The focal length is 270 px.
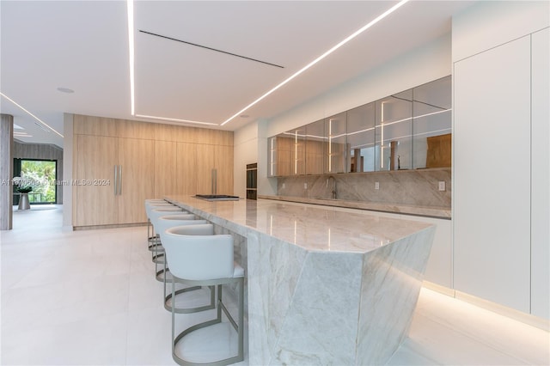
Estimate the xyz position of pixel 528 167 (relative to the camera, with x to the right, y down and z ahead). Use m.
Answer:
(1.93, -0.12, 2.06)

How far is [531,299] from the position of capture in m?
2.02

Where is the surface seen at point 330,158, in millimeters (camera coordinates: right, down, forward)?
(922, -407, 4516)

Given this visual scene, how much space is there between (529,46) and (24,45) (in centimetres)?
500

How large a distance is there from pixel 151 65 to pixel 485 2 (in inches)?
147

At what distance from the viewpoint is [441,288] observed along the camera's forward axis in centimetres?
272

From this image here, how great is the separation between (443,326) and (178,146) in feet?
22.4

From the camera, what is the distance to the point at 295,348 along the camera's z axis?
45.1 inches

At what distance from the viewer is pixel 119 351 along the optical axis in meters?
1.75

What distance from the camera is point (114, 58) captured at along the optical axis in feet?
11.5

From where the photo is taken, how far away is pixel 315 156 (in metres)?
4.89

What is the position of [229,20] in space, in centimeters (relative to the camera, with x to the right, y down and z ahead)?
(-45, -161, 269)

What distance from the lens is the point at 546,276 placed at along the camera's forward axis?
1.94 m

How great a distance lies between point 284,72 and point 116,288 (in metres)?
3.41

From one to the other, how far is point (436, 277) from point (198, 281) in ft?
7.72

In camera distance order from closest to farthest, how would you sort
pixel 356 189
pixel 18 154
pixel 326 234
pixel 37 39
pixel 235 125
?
pixel 326 234
pixel 37 39
pixel 356 189
pixel 235 125
pixel 18 154

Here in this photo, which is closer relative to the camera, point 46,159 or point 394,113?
point 394,113

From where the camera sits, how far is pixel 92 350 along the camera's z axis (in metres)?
1.77

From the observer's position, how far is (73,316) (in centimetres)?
221

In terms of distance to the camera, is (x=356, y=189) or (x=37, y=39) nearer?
(x=37, y=39)

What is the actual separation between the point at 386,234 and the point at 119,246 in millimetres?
4811

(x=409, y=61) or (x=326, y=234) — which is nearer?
(x=326, y=234)

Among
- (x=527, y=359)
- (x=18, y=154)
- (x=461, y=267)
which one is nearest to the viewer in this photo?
(x=527, y=359)
